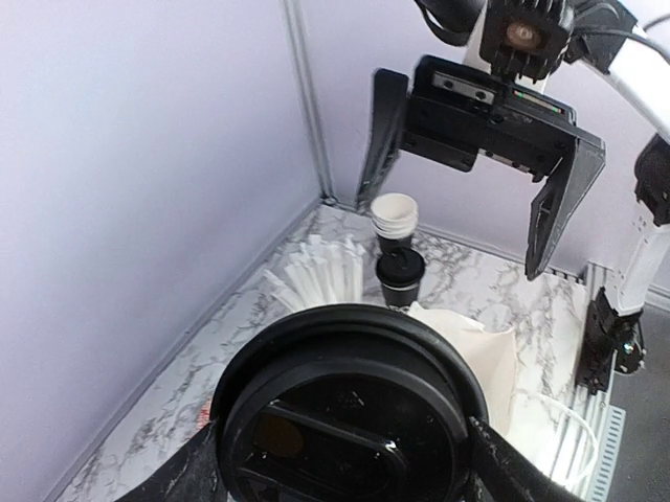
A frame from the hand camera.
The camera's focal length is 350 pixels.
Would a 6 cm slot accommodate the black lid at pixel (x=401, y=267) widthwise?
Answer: No
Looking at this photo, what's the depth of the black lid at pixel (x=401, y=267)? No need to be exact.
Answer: About 60 cm
